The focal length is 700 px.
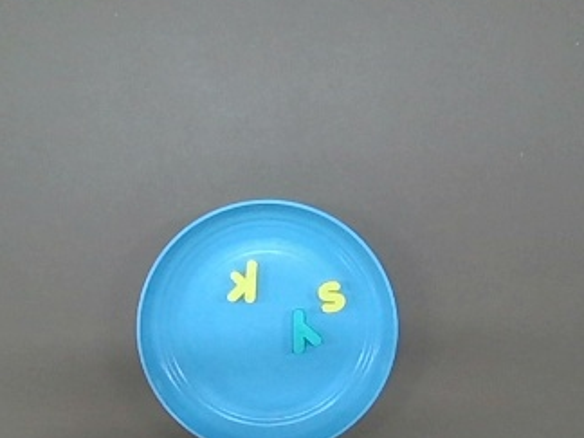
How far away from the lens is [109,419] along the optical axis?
542mm

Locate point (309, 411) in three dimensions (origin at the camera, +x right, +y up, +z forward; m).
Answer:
(0.013, -0.151, 0.540)

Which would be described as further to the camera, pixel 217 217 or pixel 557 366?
pixel 557 366

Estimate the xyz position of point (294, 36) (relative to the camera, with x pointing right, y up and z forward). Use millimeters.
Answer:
(1, 138, 545)

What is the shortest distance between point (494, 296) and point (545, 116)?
146 millimetres

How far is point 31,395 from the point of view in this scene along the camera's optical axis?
0.54 meters

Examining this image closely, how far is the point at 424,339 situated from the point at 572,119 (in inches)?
8.14

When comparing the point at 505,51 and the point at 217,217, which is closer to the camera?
the point at 217,217

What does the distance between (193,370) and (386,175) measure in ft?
0.70

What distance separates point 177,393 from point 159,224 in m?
0.13

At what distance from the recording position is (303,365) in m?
0.54

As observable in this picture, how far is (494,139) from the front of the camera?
556mm

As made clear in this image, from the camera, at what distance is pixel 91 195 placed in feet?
1.76

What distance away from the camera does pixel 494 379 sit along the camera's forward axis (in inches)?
22.07

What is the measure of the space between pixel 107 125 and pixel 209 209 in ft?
0.33

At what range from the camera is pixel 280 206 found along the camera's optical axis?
0.53 metres

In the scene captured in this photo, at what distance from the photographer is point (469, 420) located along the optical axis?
0.56 m

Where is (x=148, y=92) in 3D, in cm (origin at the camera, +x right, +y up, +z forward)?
(-11.0, 9.6, 53.9)

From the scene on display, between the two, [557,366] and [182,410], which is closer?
[182,410]

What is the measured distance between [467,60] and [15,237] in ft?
1.23

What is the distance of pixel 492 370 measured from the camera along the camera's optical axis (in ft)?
1.84
